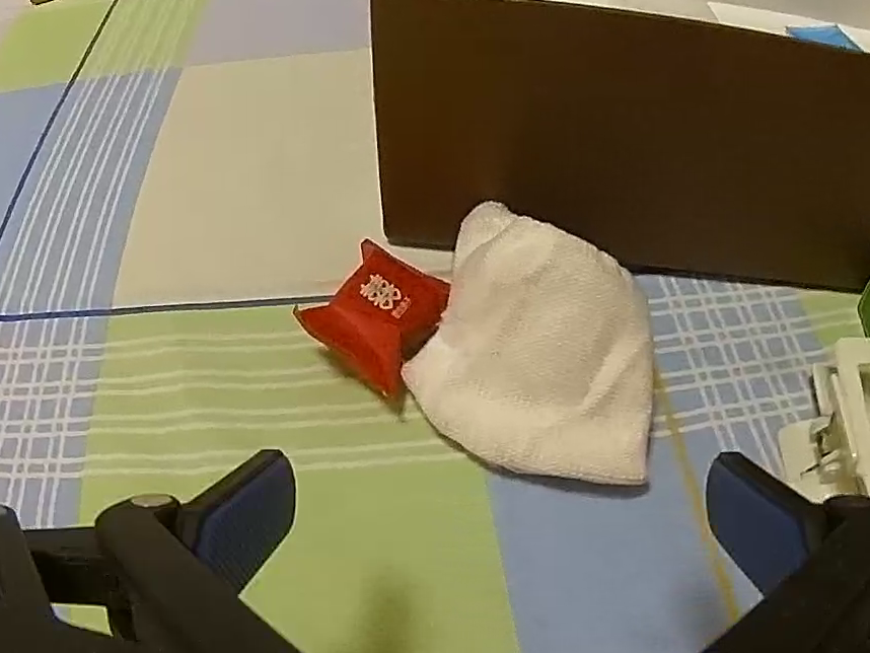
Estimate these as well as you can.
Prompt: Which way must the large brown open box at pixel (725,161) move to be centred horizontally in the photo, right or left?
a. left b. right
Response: a

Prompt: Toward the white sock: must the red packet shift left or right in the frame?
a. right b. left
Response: a

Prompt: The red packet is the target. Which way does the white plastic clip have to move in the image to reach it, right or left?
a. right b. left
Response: b

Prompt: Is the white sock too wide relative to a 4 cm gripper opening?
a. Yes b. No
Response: a

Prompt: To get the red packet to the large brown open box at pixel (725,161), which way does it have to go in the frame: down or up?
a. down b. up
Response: b

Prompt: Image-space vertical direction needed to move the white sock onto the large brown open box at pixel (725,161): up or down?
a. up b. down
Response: a

